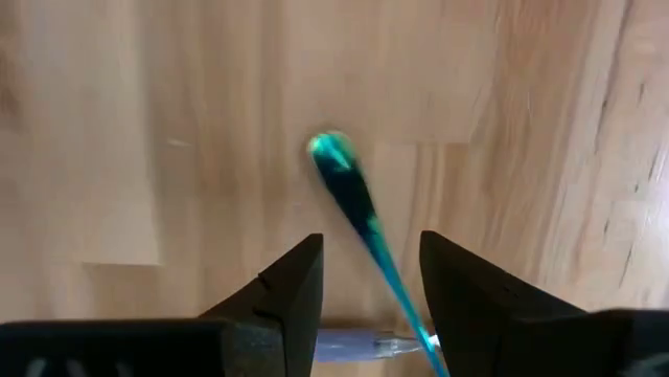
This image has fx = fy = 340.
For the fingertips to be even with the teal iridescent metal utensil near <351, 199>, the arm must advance 27 millimetres.
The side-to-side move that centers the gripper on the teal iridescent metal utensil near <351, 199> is 6 millimetres to the left.
